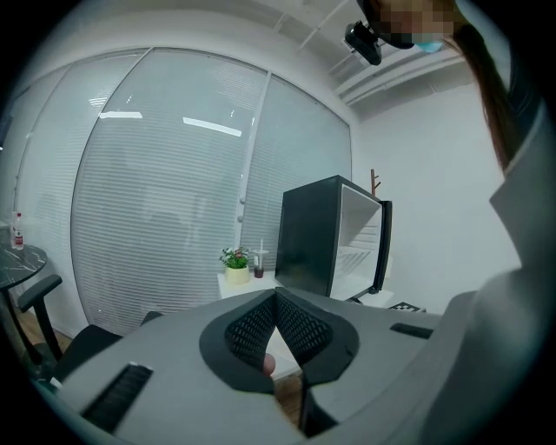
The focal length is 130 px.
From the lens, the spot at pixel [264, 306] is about 8.5 cm away.
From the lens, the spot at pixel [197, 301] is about 62.3 cm away.
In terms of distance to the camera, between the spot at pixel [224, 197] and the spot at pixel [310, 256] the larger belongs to the spot at pixel [224, 197].
